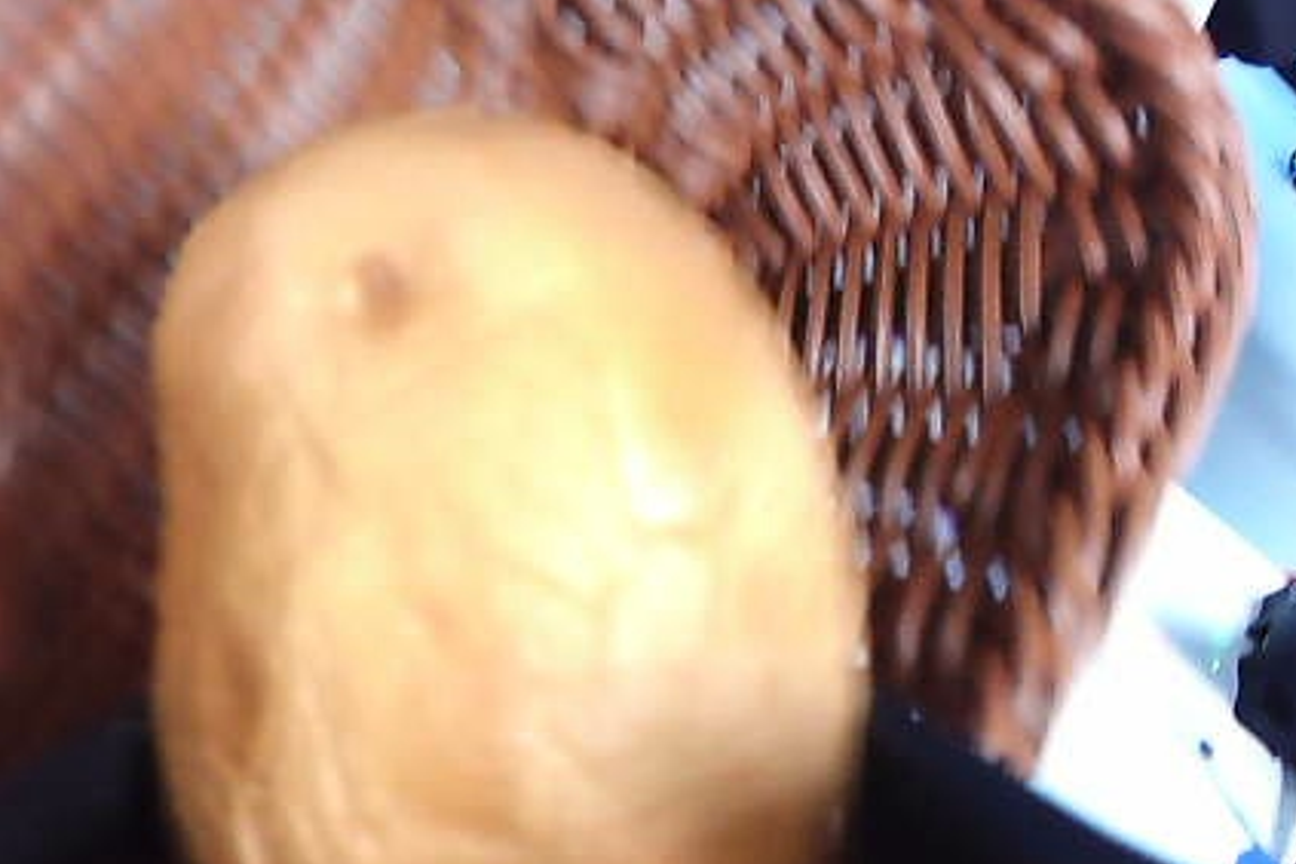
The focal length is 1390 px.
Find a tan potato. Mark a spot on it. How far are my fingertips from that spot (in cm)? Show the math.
Where the fingertips would meet: pixel (506, 721), depth ≈ 13.3 cm
Tan potato: pixel (516, 684), depth ≈ 9.6 cm
Ahead = object depth - fingertip depth = 9.6 - 13.3 = -3.7 cm
Right of the fingertips ≈ 0.1 cm
Down from the fingertips ≈ -1.0 cm
Distance = √(ahead² + right² + down²) = √((-3.7)² + 0.1² + (-1.0)²) = 3.8 cm
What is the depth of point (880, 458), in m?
0.208
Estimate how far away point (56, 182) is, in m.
0.222
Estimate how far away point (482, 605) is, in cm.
9.6
